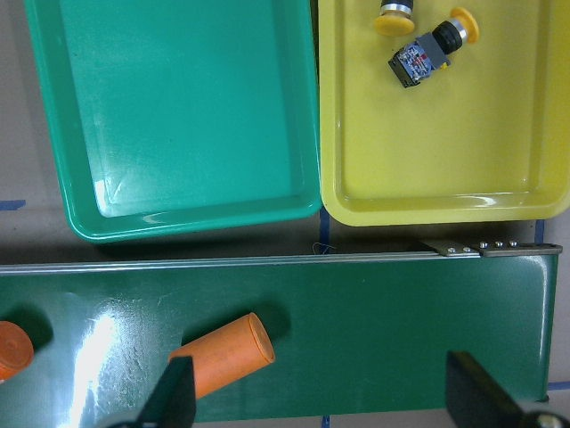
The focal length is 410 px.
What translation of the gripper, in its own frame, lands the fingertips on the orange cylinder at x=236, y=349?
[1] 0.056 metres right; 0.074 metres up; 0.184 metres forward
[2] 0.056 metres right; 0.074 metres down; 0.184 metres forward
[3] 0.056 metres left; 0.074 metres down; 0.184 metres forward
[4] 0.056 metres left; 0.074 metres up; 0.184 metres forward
3
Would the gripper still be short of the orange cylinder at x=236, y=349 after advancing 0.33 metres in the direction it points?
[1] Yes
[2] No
2
